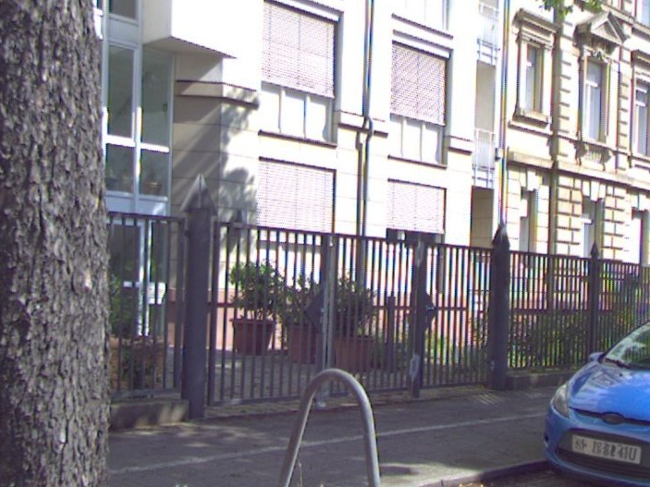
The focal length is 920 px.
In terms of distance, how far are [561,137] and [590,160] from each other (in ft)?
5.05

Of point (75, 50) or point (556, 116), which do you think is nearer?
point (75, 50)

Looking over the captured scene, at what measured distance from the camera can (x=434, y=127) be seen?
71.2 ft

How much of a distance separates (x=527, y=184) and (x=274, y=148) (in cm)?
890

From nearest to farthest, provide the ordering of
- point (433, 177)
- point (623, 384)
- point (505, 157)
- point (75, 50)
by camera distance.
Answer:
point (75, 50)
point (623, 384)
point (433, 177)
point (505, 157)

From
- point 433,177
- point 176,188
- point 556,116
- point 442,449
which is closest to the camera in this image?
point 442,449

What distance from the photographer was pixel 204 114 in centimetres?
1690

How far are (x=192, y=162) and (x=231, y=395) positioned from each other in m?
6.95

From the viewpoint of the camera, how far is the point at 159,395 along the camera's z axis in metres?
9.08

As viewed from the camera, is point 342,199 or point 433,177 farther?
point 433,177

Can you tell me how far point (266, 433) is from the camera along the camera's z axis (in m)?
8.42

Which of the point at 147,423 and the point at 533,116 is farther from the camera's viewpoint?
the point at 533,116

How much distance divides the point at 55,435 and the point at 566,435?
430 cm

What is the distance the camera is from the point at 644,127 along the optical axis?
29.6 meters

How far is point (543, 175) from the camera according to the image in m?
24.7

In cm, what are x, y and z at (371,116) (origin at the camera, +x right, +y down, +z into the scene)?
(95, -253, 1948)

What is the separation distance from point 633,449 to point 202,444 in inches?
135

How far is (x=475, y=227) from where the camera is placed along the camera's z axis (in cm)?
2346

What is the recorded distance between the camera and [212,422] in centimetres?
888

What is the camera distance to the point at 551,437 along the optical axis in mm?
7585

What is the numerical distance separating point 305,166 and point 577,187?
10.3 m

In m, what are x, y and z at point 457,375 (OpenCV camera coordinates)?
(2.05, 1.97, 14.17)

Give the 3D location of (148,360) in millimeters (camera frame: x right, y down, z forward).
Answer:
(-2085, 1333, 10695)
